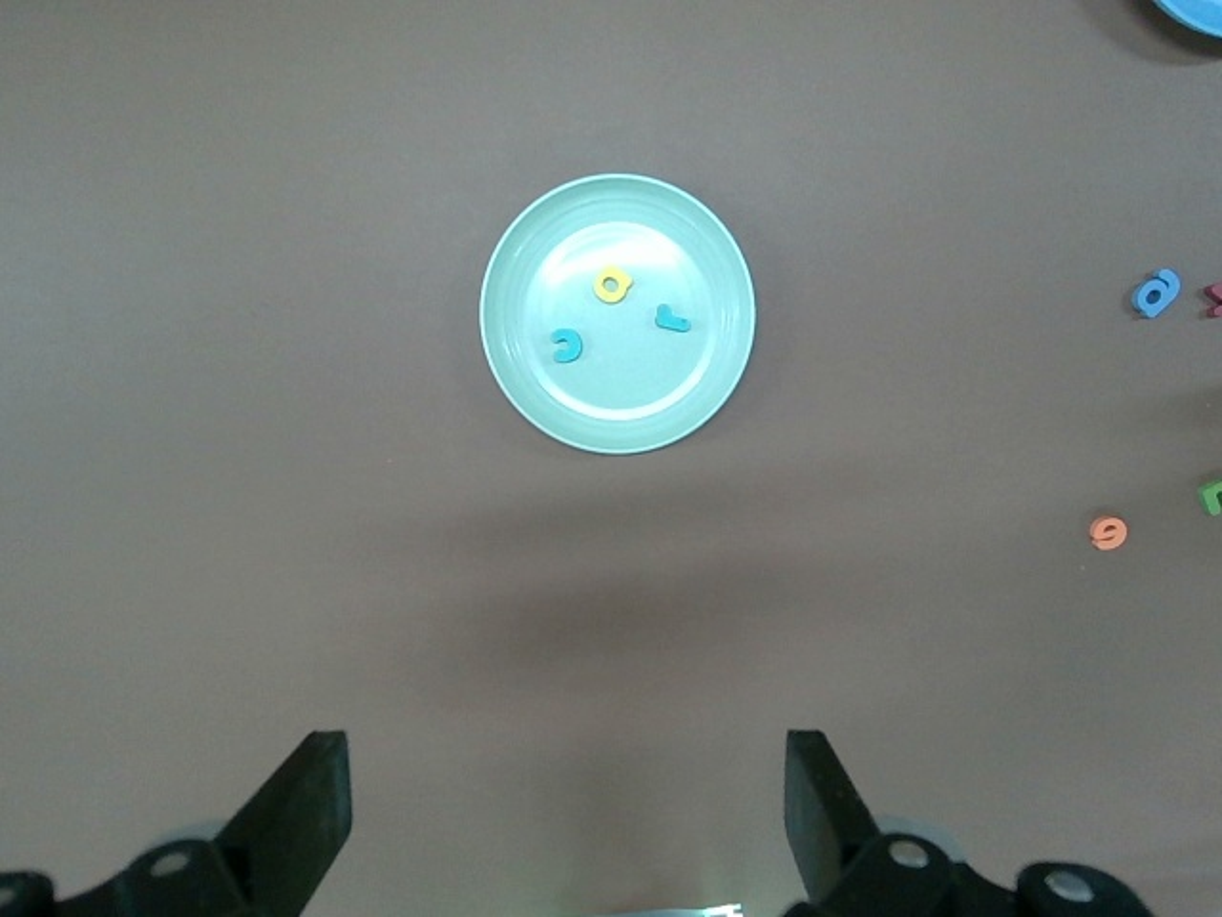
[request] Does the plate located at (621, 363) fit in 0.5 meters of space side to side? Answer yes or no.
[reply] yes
